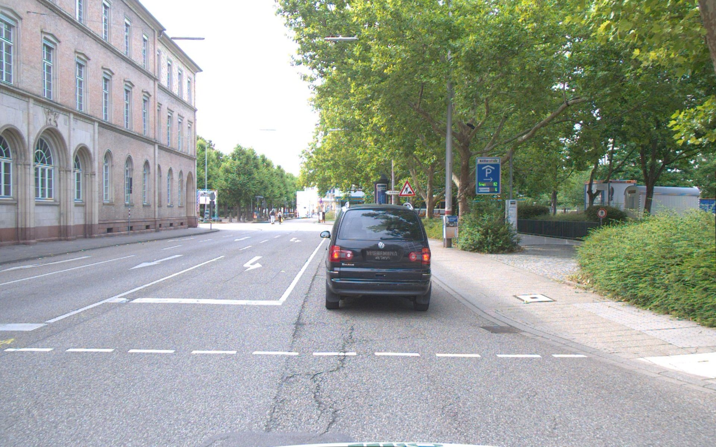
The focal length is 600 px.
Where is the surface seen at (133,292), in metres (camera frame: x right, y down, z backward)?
(-4.47, 1.35, -11.70)

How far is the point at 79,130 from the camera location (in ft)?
96.7

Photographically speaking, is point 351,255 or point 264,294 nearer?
point 351,255

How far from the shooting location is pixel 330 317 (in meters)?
9.35

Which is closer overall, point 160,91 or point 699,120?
point 699,120

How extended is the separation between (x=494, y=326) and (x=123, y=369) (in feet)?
17.3

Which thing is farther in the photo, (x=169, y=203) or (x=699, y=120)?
(x=169, y=203)

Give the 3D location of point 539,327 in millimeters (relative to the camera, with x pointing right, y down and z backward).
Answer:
(2570, 1509, -8799)

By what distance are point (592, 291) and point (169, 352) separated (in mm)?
8398

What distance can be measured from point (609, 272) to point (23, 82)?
23.4m

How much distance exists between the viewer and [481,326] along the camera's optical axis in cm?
897

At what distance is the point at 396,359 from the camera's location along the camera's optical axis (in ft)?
21.9

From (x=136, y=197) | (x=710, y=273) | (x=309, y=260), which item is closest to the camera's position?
(x=710, y=273)

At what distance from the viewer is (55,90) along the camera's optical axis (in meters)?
27.3

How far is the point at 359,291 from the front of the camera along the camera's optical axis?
29.7 feet

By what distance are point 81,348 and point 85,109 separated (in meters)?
26.7

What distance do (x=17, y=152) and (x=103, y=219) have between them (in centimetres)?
852

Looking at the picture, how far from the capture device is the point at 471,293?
12.3 metres

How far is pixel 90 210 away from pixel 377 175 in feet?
89.8

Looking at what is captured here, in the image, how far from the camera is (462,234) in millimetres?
26122

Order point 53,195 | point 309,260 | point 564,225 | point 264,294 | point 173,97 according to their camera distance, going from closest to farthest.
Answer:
point 264,294
point 309,260
point 53,195
point 564,225
point 173,97

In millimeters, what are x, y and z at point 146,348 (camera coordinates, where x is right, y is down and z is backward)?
(-2557, 1440, -7092)

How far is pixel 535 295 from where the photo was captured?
1169 centimetres
